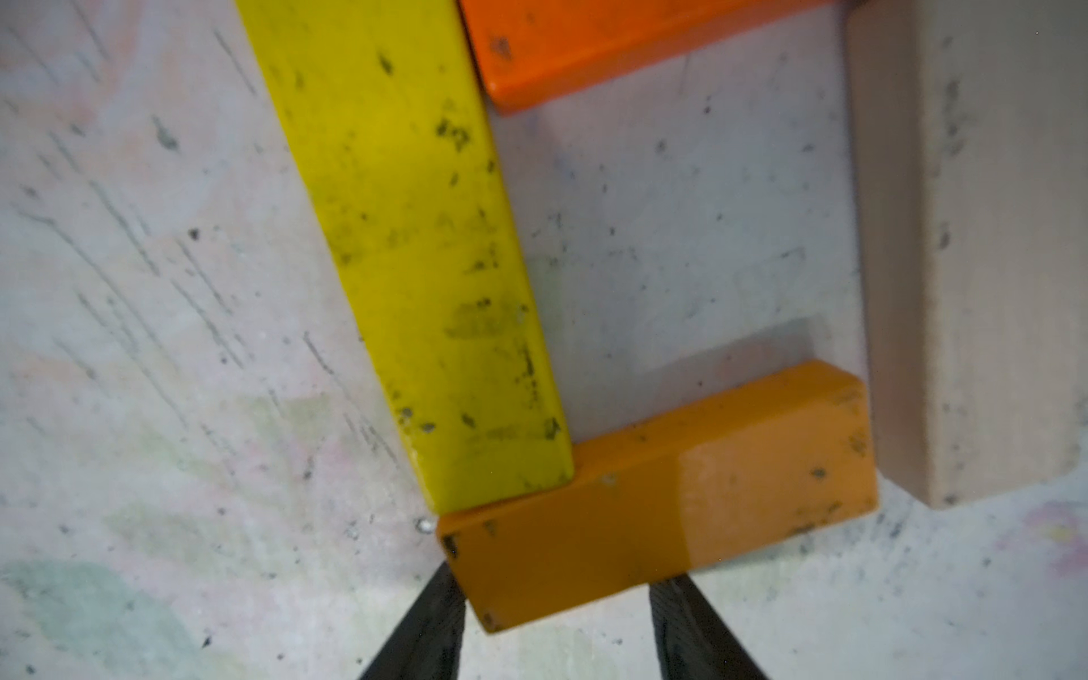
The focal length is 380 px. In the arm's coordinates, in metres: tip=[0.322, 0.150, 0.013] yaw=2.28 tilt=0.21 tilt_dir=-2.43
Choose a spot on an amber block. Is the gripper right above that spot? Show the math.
Amber block: at (660, 500)
Going straight down, the gripper lands at: (550, 569)
Error right in the picture ≈ 0.021 m
Error up in the picture ≈ 0.029 m
Picture right, in the arm's axes = (cos(yaw), sin(yaw)) = (cos(2.28), sin(2.28)) = (-0.651, 0.759)
Picture up, in the arm's axes = (-sin(yaw), cos(yaw)) = (-0.759, -0.651)
Move = error right · picture right + error up · picture up = 0.021 · (-0.651, 0.759) + 0.029 · (-0.759, -0.651) = (-0.036, -0.003) m
New position = tip + move = (0.322, 0.150) + (-0.036, -0.003) = (0.286, 0.147) m
Distance to move = √((-0.036)² + (-0.003)²) = 0.036 m
Lined up (within 0.02 m)? 0.036 ≥ 0.02, so no
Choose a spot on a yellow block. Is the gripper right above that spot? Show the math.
Yellow block: at (412, 236)
Going straight down, the gripper lands at: (550, 569)
Error right in the picture ≈ -0.023 m
Error up in the picture ≈ 0.073 m
Picture right, in the arm's axes = (cos(yaw), sin(yaw)) = (cos(2.28), sin(2.28)) = (-0.651, 0.759)
Picture up, in the arm's axes = (-sin(yaw), cos(yaw)) = (-0.759, -0.651)
Move = error right · picture right + error up · picture up = -0.023 · (-0.651, 0.759) + 0.073 · (-0.759, -0.651) = (-0.040, -0.065) m
New position = tip + move = (0.322, 0.150) + (-0.040, -0.065) = (0.282, 0.085) m
Distance to move = √((-0.040)² + (-0.065)²) = 0.076 m
Lined up (within 0.02 m)? 0.076 ≥ 0.02, so no
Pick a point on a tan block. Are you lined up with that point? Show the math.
Tan block: at (965, 264)
Going straight down, the gripper lands at: (550, 569)
Error right in the picture ≈ 0.070 m
Error up in the picture ≈ 0.071 m
Picture right, in the arm's axes = (cos(yaw), sin(yaw)) = (cos(2.28), sin(2.28)) = (-0.651, 0.759)
Picture up, in the arm's axes = (-sin(yaw), cos(yaw)) = (-0.759, -0.651)
Move = error right · picture right + error up · picture up = 0.070 · (-0.651, 0.759) + 0.071 · (-0.759, -0.651) = (-0.099, 0.007) m
New position = tip + move = (0.322, 0.150) + (-0.099, 0.007) = (0.223, 0.157) m
Distance to move = √((-0.099)² + 0.007²) = 0.099 m
Lined up (within 0.02 m)? 0.099 ≥ 0.02, so no
